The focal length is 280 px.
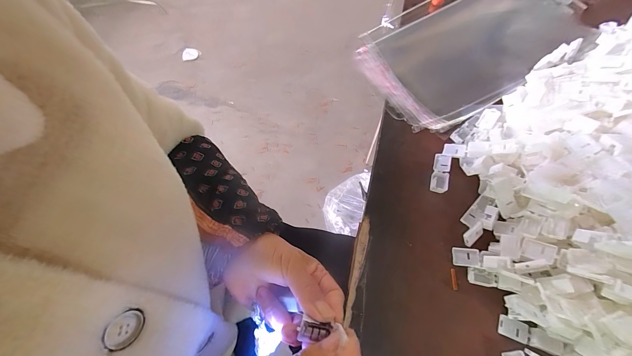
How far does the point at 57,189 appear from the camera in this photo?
16.9 centimetres

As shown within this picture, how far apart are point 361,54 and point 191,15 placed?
162.2 cm

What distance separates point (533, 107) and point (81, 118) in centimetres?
45.6

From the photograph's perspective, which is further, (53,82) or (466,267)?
(466,267)

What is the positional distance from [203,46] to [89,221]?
1.597 m

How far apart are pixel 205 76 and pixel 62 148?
1403 mm

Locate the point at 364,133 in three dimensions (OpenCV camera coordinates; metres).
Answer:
(0.217, -0.200, 1.268)

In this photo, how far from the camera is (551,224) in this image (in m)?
0.289

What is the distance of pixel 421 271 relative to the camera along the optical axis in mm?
319

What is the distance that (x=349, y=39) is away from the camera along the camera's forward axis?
1.418 m

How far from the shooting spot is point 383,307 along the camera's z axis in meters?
0.303

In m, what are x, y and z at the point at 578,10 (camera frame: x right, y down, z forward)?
(0.476, -0.304, 0.509)

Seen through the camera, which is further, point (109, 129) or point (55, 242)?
point (109, 129)

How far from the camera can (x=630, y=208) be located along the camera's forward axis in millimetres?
236

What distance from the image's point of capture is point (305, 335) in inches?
8.42

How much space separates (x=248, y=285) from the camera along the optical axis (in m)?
0.252

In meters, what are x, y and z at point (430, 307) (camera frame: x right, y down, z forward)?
(0.124, 0.141, 0.304)

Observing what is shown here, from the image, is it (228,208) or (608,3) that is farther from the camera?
(608,3)

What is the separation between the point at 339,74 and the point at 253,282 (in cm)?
130.0

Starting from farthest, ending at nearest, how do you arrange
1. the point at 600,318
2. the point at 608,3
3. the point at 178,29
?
the point at 178,29, the point at 608,3, the point at 600,318

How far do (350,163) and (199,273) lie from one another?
3.252 ft

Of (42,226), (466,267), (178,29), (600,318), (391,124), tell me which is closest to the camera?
(42,226)

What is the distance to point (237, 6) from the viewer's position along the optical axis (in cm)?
170.1
